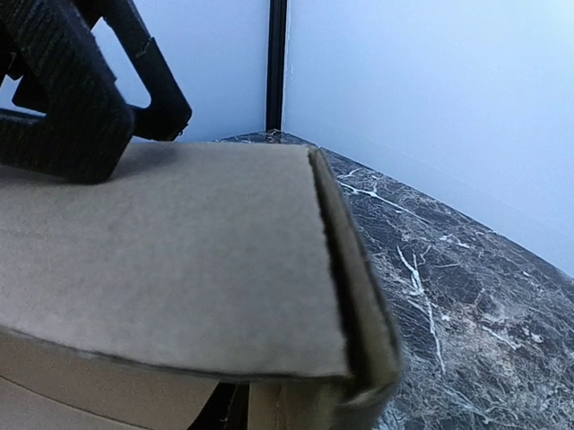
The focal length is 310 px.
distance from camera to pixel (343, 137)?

Roughly 61.5 centimeters from the viewpoint.

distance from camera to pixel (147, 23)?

Roughly 48.7 centimeters from the viewpoint.

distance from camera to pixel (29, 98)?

Roughly 8.5 centimeters from the viewpoint.

